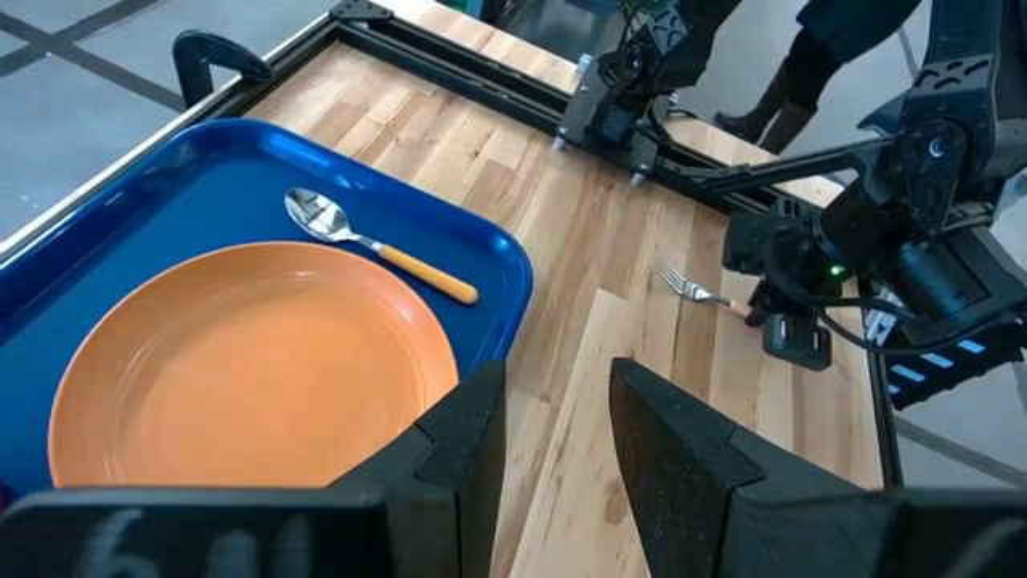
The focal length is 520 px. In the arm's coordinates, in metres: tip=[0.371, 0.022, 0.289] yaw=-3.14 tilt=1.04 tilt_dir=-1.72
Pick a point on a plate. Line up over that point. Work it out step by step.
Plate: pixel (241, 362)
Where the gripper would land: below the image
Gap right in the image ≈ -0.151 m
Gap up in the image ≈ 0.148 m
Image right, in the arm's axes = (cos(yaw), sin(yaw)) = (cos(-3.14), sin(-3.14)) = (-1.000, -0.002)
Image up, in the arm's axes = (-sin(yaw), cos(yaw)) = (0.002, -1.000)
Move = gap right * image right + gap up * image up = -0.151 * (-1.000, -0.002) + 0.148 * (0.002, -1.000) = (0.151, -0.148) m
Goal = tip + move = (0.371, 0.022) + (0.151, -0.148) = (0.522, -0.126) m
Distance to move = sqrt(0.151^2 + (-0.148)^2) = 0.211 m
Lined up to begin with (within 0.02 m)? 0.211 >= 0.02, so no
